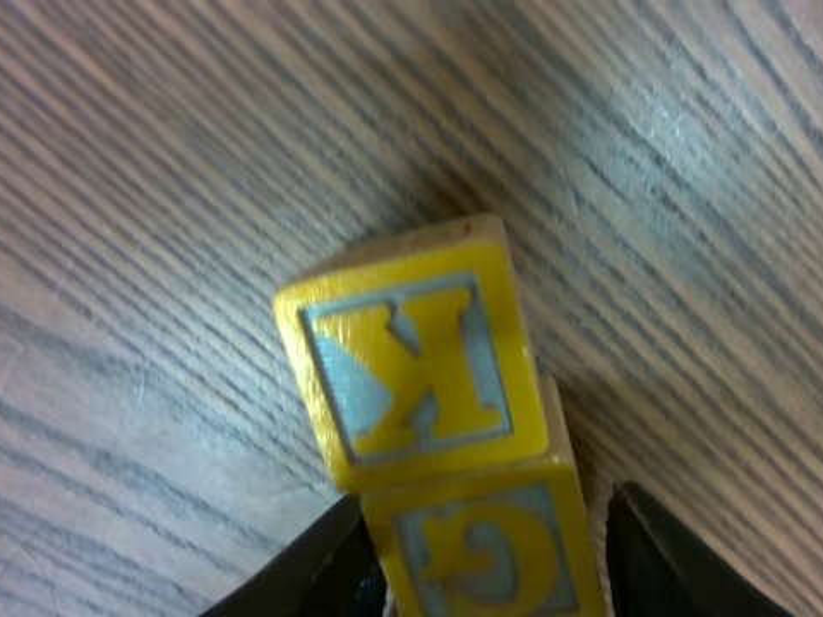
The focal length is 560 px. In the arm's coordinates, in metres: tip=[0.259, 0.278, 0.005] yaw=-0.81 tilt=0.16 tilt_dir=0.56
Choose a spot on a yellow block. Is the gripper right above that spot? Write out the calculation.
Yellow block: pixel (403, 333)
Spot straight below the gripper: (495, 510)
Gap right in the image ≈ -0.012 m
Gap up in the image ≈ 0.037 m
Image right, in the arm's axes = (cos(yaw), sin(yaw)) = (cos(-0.81), sin(-0.81)) = (0.689, -0.724)
Image up, in the arm's axes = (-sin(yaw), cos(yaw)) = (0.724, 0.689)
Move = gap right · image right + gap up · image up = -0.012 · (0.689, -0.724) + 0.037 · (0.724, 0.689) = (0.019, 0.034) m
Goal = tip + move = (0.259, 0.278) + (0.019, 0.034) = (0.278, 0.312) m
Distance to move = √(0.019² + 0.034²) = 0.039 m
Lined up (within 0.02 m)? 0.039 ≥ 0.02, so no
